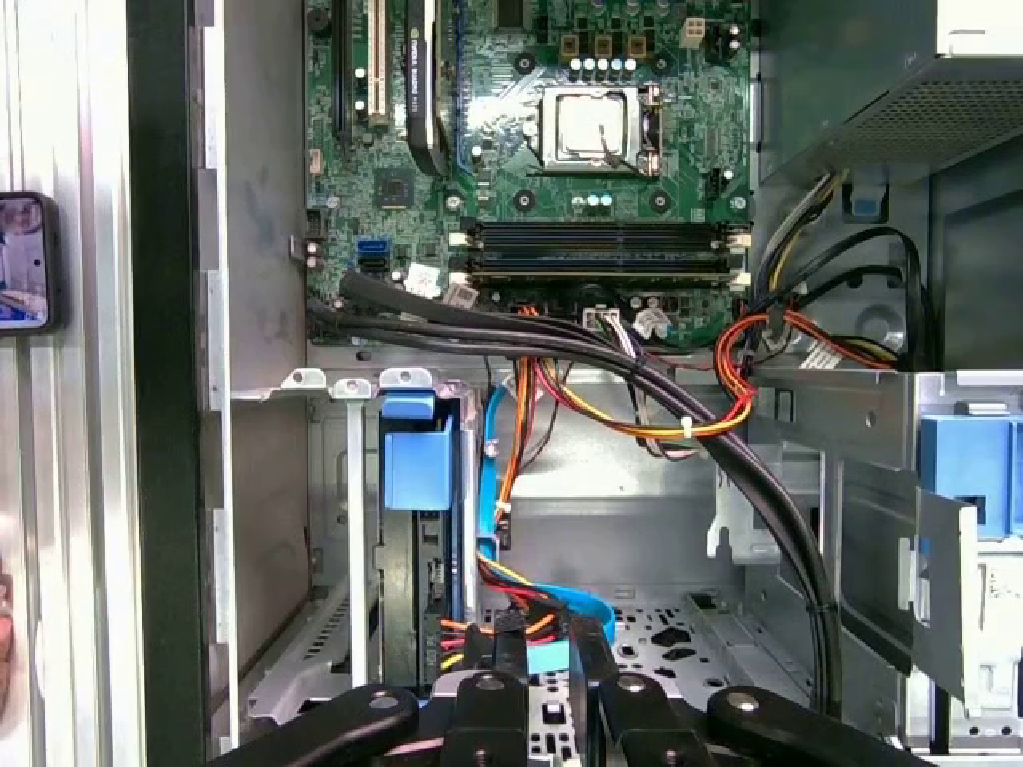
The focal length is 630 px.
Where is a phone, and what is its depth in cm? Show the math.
Pixel: (29, 280)
Opposite edges: (30, 192), (30, 333)
Apparent span = 333 - 192 = 141 px
Actual span ~ 7.9 cm
Distance from the camera = focal length * actual span / apparent span = 630 * 7.9 / 141 = 35.3 cm
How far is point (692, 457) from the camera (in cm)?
37.1
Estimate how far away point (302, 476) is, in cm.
35.4
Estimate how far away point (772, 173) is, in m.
0.341
